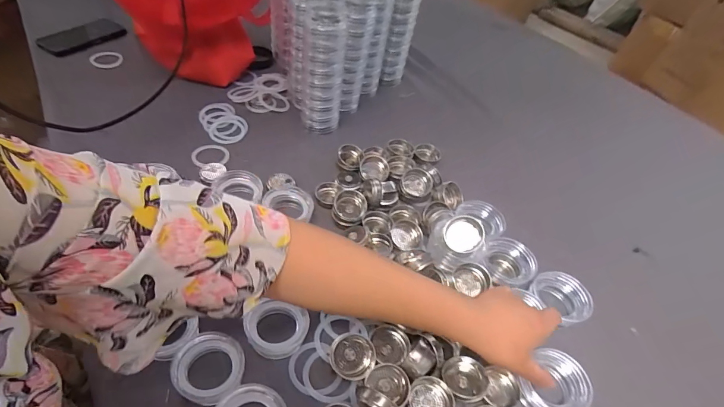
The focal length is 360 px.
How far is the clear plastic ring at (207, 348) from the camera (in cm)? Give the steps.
Endpoints: (170, 368), (244, 368)
True size ≈ 7.6 cm
Size in pixels = 244 - 170 = 74 px
Depth = focal length · true size / size in pixels = 360 · 7.6 / 74 = 37.0 cm
